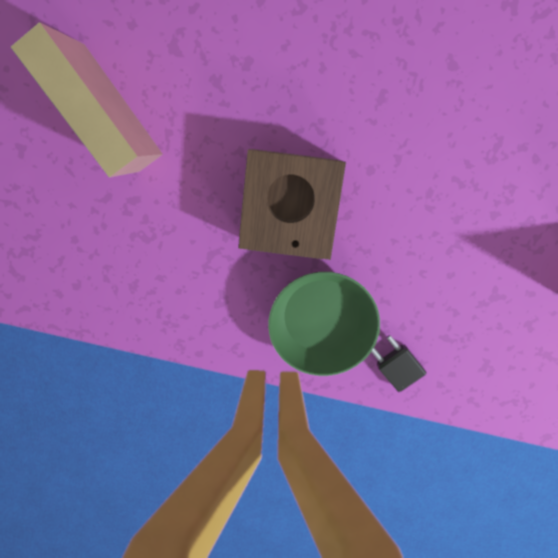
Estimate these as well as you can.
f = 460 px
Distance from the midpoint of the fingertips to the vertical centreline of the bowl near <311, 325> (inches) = 3.3
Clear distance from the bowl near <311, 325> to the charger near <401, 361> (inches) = 0.6
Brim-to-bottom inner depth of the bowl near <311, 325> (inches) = 0.9
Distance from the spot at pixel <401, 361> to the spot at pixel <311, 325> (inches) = 3.4
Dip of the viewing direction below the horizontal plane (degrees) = 74
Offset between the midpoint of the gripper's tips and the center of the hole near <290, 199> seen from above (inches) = 1.2
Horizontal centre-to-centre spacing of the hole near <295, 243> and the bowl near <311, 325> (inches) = 3.0
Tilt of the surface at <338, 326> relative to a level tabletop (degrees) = 0
